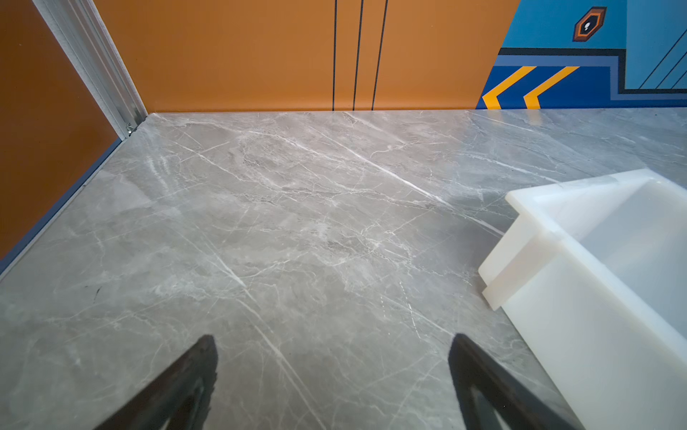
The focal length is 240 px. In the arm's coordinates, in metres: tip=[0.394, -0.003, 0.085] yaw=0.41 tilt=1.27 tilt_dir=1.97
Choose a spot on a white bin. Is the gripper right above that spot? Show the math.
White bin: pixel (583, 272)
Where the gripper would land: (333, 394)
Error right in the picture ~ 0.126 m
Error up in the picture ~ 0.035 m
Picture right, in the arm's axes = (cos(yaw), sin(yaw)) = (cos(0.41), sin(0.41)) = (0.917, 0.399)
Picture up, in the arm's axes = (-sin(yaw), cos(yaw)) = (-0.399, 0.917)
Move = error right * picture right + error up * picture up = 0.126 * (0.917, 0.399) + 0.035 * (-0.399, 0.917) = (0.102, 0.082) m
New position = tip + move = (0.394, -0.003) + (0.102, 0.082) = (0.496, 0.079) m
Length of the move = sqrt(0.102**2 + 0.082**2) = 0.131 m
Lined up (within 0.02 m)? 0.131 >= 0.02, so no
